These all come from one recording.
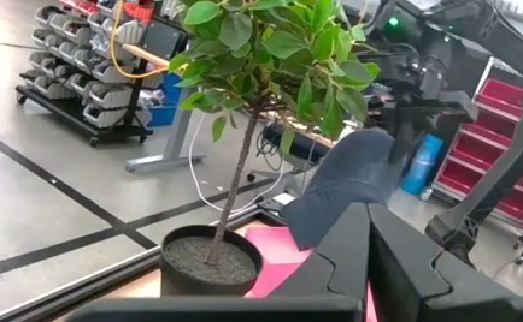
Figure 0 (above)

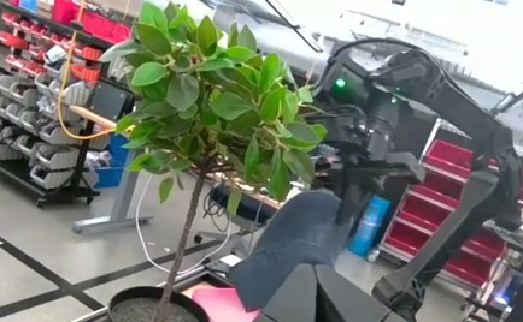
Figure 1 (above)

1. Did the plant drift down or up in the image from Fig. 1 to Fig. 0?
up
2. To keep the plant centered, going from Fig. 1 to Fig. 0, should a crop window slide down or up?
up
